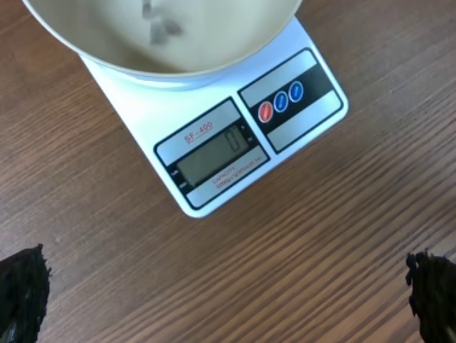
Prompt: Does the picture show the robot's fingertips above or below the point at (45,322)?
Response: The robot's fingertips appear above the point at (45,322) in the picture.

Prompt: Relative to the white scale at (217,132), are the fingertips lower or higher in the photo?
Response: In the photo, the fingertips appear lower than the white scale at (217,132).

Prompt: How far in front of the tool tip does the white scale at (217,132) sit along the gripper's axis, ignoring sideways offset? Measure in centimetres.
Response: Roughly 18.4 centimetres.

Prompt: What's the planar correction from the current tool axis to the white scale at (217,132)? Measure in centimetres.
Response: It's 1.5 centimetres to the left and 5.2 centimetres down.

